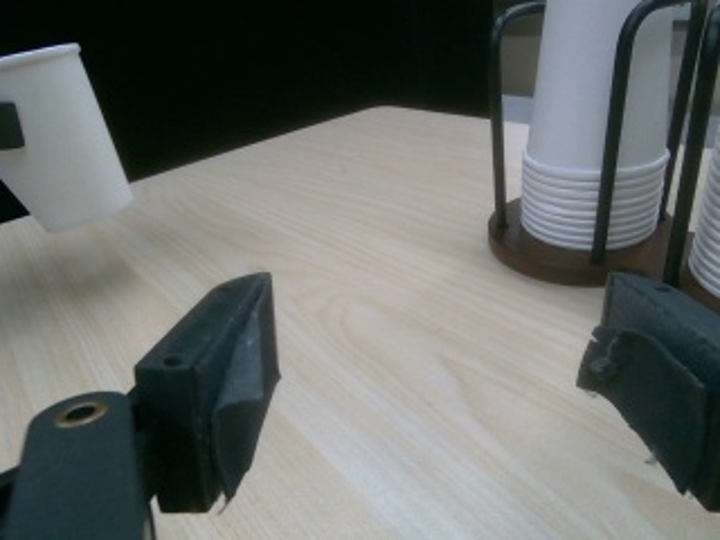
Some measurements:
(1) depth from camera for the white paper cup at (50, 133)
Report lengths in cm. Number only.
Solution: 27.2
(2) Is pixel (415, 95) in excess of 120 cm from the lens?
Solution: yes
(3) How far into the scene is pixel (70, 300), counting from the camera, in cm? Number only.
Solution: 32.7
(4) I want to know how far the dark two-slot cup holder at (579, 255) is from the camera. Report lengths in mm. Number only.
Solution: 253
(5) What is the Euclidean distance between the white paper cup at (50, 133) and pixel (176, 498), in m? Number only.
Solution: 0.266
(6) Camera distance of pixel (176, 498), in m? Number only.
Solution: 0.071
